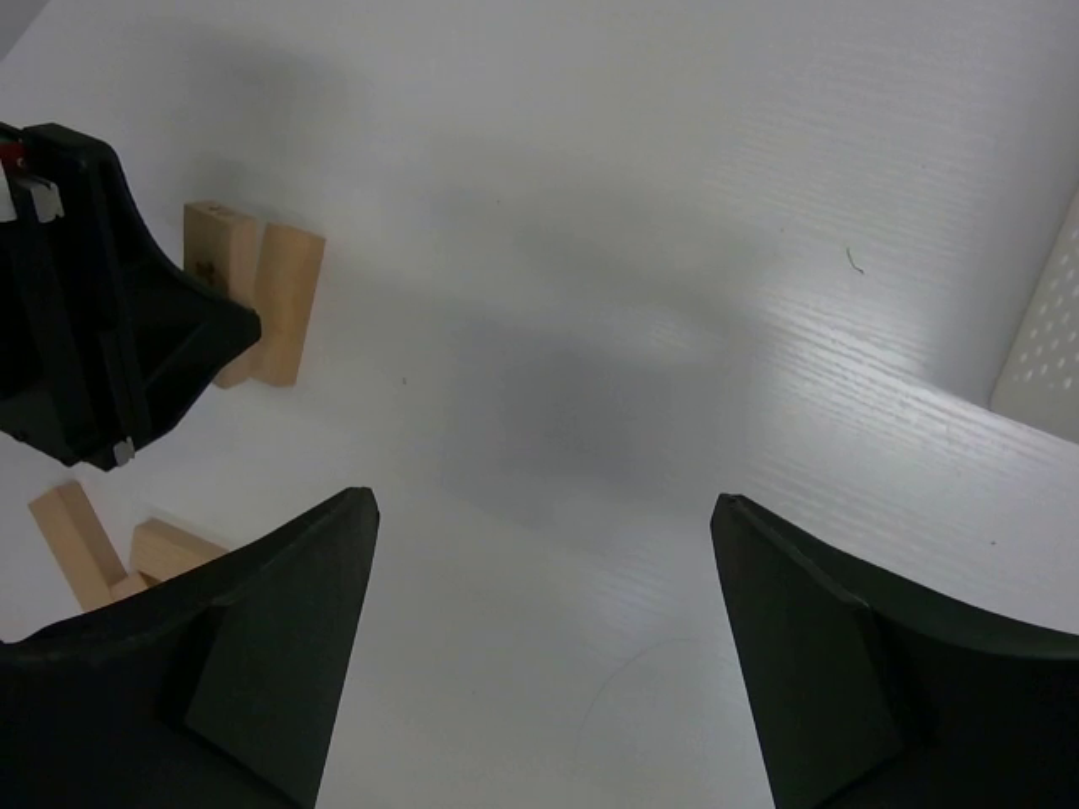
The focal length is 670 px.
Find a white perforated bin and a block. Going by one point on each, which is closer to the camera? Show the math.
White perforated bin: at (1036, 395), depth ≈ 22.4 cm
Block: at (69, 523), depth ≈ 36.4 cm
Depths: 22.4 < 36.4
Answer: white perforated bin
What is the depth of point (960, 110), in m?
0.245
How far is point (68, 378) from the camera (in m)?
0.186
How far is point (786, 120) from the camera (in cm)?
26.0
